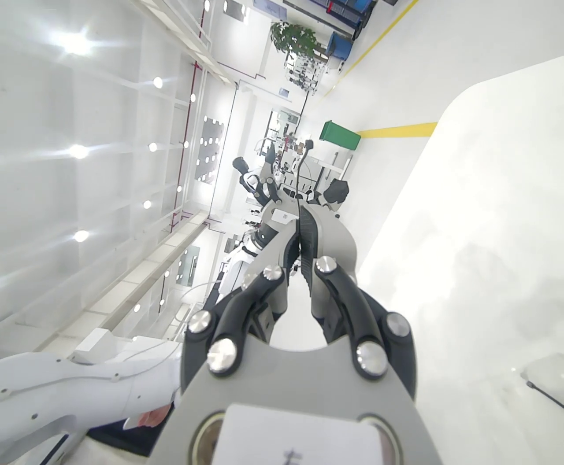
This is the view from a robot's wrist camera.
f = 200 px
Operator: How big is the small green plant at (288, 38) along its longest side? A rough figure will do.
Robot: 1.1 m
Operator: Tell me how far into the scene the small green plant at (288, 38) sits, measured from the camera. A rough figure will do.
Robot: 4.3 m
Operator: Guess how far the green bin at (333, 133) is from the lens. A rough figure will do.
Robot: 2.4 m
